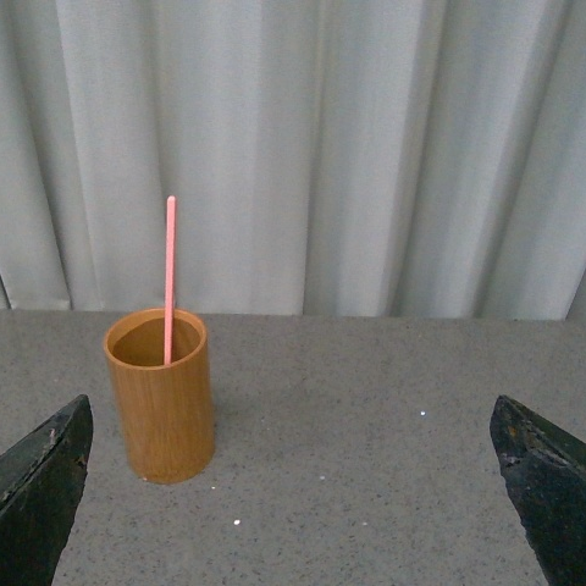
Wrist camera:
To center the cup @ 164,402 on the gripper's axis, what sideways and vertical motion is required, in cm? 6.8 cm to the left and 18.2 cm down
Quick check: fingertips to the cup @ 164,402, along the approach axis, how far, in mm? ~204 mm
